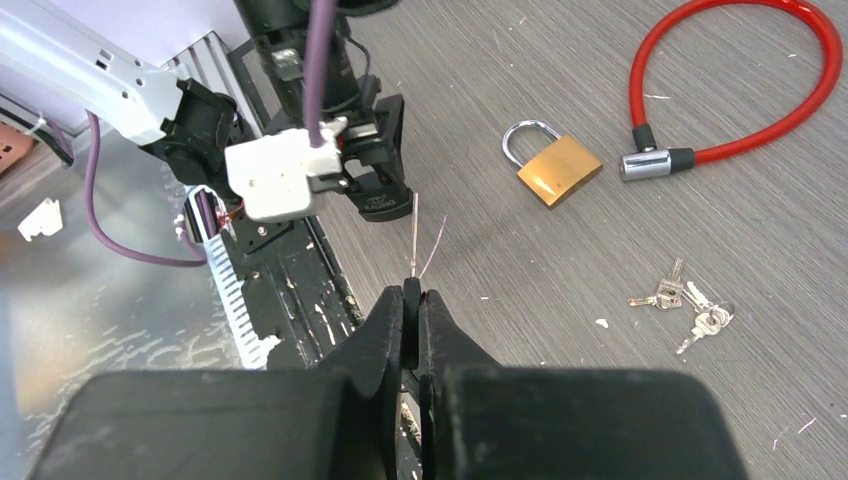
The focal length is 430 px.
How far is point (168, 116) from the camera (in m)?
0.397
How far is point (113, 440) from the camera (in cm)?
3.1
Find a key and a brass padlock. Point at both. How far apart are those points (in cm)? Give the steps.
Key: pixel (708, 322), depth ≈ 35.4 cm
Brass padlock: pixel (563, 167), depth ≈ 42.3 cm
Offset across the image ≈ 17.1 cm
Depth offset = 42.3 − 35.4 = 6.9 cm
Distance = √(offset across the image² + depth offset²) = √(17.1² + 6.9²) = 18.4 cm
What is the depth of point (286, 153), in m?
0.245
